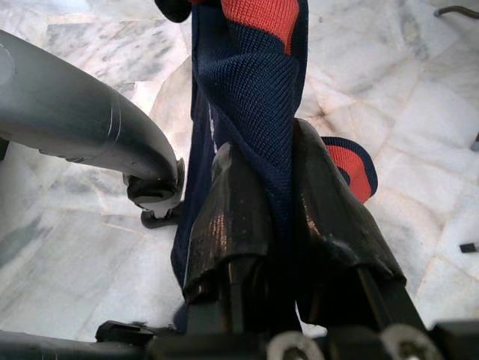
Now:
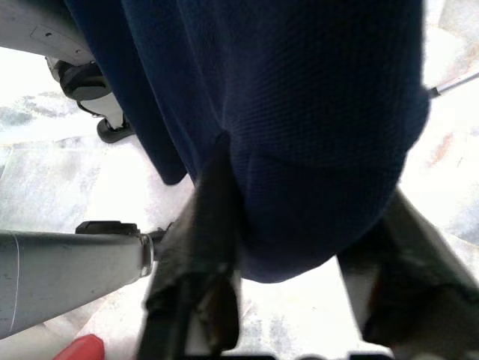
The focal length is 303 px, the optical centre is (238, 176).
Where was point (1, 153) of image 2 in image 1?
[54, 216]
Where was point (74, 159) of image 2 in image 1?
[112, 235]
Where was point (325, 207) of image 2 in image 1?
on the gripper
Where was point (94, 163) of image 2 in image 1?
[129, 243]
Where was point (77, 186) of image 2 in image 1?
[107, 261]
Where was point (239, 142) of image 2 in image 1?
on the gripper
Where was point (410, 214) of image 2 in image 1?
on the gripper
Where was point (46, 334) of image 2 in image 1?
out of view
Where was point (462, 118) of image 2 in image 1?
out of view
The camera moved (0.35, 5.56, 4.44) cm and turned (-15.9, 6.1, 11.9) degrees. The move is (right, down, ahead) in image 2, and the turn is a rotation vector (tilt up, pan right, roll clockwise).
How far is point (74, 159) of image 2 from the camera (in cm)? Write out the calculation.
Same point in image 1: (112, 235)
Lens distortion: small
Corrected for the turn = (112, 235) rotated by (15.9, -6.1, -11.9) degrees = (83, 180)
Shift in y = 180 - 159 = 21 px
Pixels from centre = 180 - 176 = 4 px
Depth = (focal length * move down - pixels from centre * move ahead) / shift = (303 * 5.56 - 4 * 4.44) / 21 = (1684.68 - 17.76) / 21 = 1666.92 / 21 = 79.4 cm
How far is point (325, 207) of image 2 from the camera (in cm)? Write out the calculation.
Same point in image 1: it moves with the camera, so can't triangulate
Depth ≈ 5.7 cm
